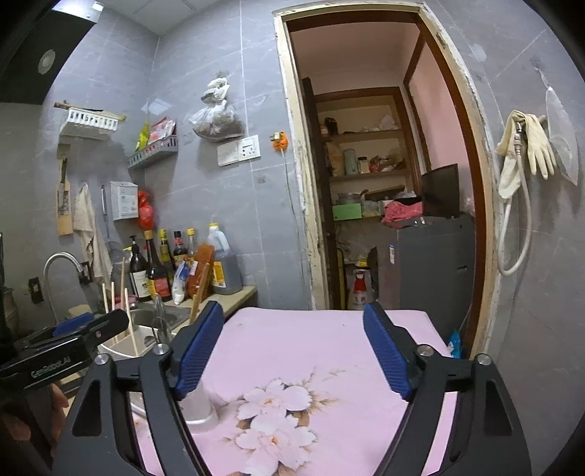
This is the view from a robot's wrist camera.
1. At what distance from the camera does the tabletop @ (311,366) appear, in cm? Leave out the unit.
33.1
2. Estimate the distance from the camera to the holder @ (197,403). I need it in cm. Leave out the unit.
20.5
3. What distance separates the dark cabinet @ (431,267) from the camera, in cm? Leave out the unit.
98.5
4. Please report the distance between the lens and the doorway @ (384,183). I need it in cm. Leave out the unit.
183.6
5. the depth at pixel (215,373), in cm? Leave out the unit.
33.0
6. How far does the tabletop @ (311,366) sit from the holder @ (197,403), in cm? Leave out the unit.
19.3
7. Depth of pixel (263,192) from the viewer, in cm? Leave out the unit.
76.8
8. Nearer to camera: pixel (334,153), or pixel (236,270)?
pixel (236,270)
